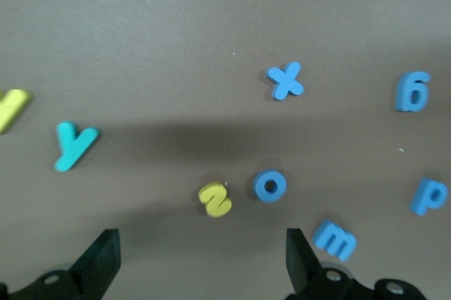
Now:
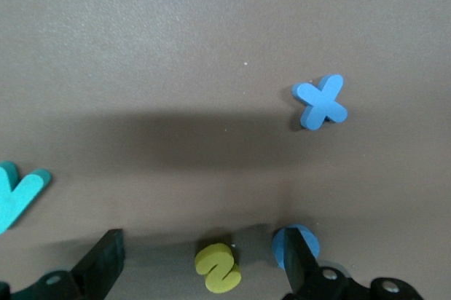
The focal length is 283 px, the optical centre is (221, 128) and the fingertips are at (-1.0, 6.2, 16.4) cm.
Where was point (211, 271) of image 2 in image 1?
[210, 200]
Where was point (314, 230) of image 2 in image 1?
[282, 172]
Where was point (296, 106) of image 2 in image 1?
[269, 84]
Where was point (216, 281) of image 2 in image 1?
[214, 208]
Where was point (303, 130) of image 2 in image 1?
[274, 101]
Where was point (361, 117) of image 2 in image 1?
[314, 92]
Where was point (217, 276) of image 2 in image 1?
[214, 204]
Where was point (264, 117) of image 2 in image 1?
[247, 91]
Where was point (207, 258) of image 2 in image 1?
[207, 190]
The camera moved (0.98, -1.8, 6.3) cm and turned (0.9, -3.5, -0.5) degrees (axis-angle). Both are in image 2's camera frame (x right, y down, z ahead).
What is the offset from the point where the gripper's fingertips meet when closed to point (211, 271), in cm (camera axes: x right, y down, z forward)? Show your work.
Match in image 1: (210, 200)
Lens distortion: small
With the camera's turn undone = (210, 200) rotated by (-0.9, 3.5, 0.5) degrees = (227, 205)
Disparity in y = 205 - 271 = -66 px
Pixels from centre = 205 - 128 = 77 px
Depth = (focal length * move down - pixels from centre * move ahead) / disparity = (283 * (-1.8) - 77 * 6.3) / (-66) = (-509.4 - 485.1) / (-66) = -994.5 / (-66) = 15.1 cm
Right of the camera = (x - centre x) * depth / focal length = (211 - 221) * 15.1 / 283 = -0.5 cm
Down from the camera = (y - centre y) * depth / focal length = (271 - 128) * 15.1 / 283 = 7.6 cm
Offset = (right, down, depth) - fingertips = (-0.5, 7.6, 15.1) - (-1.0, 6.2, 16.4) = (0.5, 1.4, -1.3) cm
Would closing now pinch that exact spot? maybe
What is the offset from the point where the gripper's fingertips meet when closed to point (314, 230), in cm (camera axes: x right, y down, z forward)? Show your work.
Match in image 1: (282, 172)
Lens distortion: small
With the camera's turn undone = (282, 172) rotated by (-0.9, 3.5, 0.5) degrees = (300, 178)
Disparity in y = 178 - 230 = -52 px
Pixels from centre = 178 - 128 = 50 px
Depth = (focal length * move down - pixels from centre * move ahead) / disparity = (283 * (-1.8) - 50 * 6.3) / (-52) = (-509.4 - 315) / (-52) = -824.4 / (-52) = 15.9 cm
Right of the camera = (x - centre x) * depth / focal length = (314 - 221) * 15.9 / 283 = 5.2 cm
Down from the camera = (y - centre y) * depth / focal length = (230 - 128) * 15.9 / 283 = 5.7 cm
Offset = (right, down, depth) - fingertips = (5.2, 5.7, 15.9) - (-1.0, 6.2, 16.4) = (6.2, -0.5, -0.5) cm
Would closing now pinch that exact spot? no
